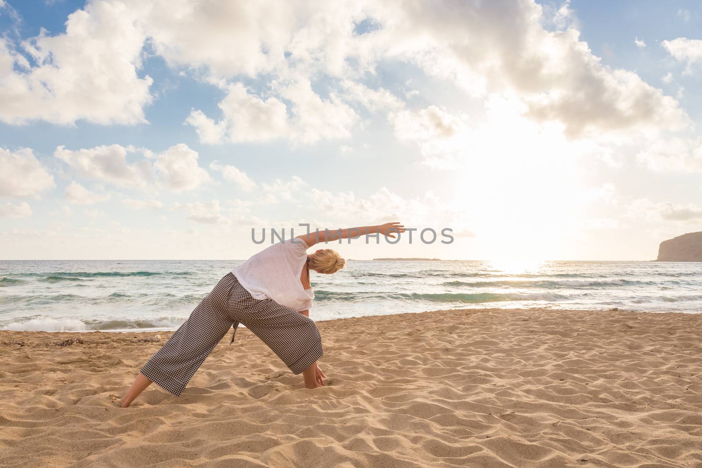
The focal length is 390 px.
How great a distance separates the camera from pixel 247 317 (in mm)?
3402

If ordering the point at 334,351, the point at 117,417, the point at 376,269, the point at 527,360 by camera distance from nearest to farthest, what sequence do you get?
the point at 117,417, the point at 527,360, the point at 334,351, the point at 376,269

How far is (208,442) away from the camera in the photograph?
2.65 metres

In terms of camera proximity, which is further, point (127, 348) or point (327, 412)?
point (127, 348)

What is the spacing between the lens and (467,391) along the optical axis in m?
3.92

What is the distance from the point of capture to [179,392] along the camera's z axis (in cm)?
341

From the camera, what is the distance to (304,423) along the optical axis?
9.85 feet

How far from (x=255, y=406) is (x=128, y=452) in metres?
1.11

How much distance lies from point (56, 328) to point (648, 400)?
38.3 feet

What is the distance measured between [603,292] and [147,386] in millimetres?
22070

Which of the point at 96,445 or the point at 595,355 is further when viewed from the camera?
the point at 595,355

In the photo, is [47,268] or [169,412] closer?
[169,412]

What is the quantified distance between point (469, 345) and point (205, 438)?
4597mm

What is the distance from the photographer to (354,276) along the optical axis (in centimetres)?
3108

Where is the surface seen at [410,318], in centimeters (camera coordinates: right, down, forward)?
(164, 232, 1066)

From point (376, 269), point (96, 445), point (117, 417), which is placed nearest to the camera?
point (96, 445)

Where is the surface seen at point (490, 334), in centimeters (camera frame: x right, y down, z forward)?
(260, 187, 727)

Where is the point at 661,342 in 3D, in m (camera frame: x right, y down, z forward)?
(5.04, 1.76, 6.32)

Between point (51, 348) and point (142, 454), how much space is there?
17.7ft

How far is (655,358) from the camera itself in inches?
209

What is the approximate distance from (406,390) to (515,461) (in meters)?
1.52

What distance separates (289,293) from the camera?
3.46 meters

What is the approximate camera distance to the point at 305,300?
360 cm
